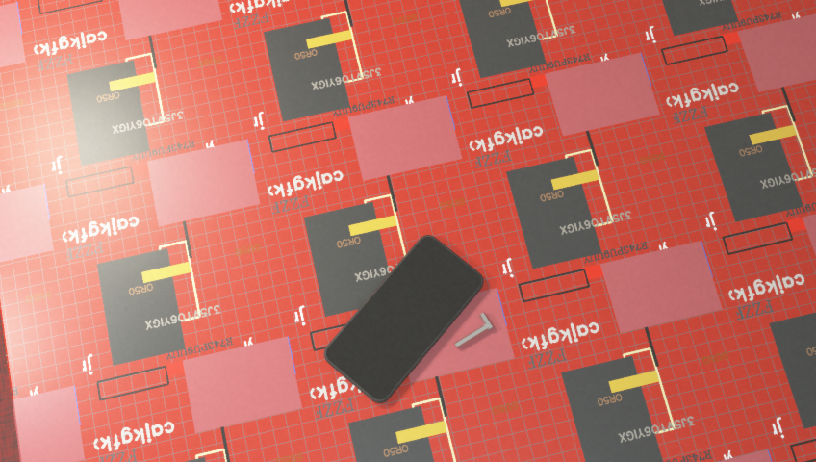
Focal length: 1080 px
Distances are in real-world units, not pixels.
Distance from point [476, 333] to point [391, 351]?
~7.5 centimetres.
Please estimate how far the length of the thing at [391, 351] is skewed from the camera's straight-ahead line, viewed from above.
~41 deg.
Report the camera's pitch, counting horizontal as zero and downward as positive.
~74 deg.
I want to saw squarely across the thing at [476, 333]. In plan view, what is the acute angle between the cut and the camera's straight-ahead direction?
~31 deg.
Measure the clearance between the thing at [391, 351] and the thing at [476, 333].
~1.2 centimetres.
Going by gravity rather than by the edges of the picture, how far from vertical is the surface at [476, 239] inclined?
~90 deg.
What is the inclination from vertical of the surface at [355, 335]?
~90 deg.
